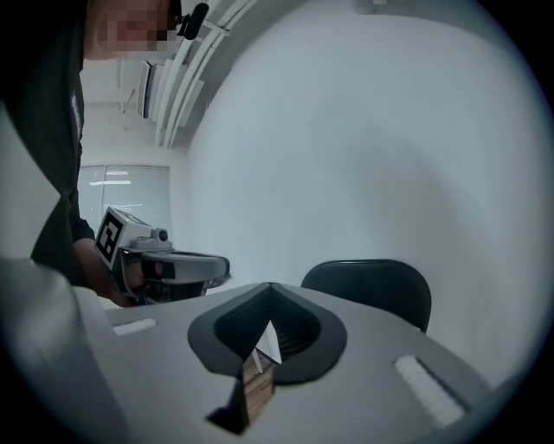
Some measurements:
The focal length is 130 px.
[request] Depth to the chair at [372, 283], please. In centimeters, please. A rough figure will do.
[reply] It's about 33 centimeters away.
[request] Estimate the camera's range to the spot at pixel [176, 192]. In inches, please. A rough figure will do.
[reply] 72 inches or so.
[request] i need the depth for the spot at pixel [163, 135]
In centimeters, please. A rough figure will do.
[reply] 151 centimeters or so.
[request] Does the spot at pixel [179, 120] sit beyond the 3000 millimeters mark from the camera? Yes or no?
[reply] No
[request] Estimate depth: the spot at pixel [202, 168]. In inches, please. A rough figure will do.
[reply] That's 49 inches.
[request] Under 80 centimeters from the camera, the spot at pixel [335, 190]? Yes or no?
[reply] Yes
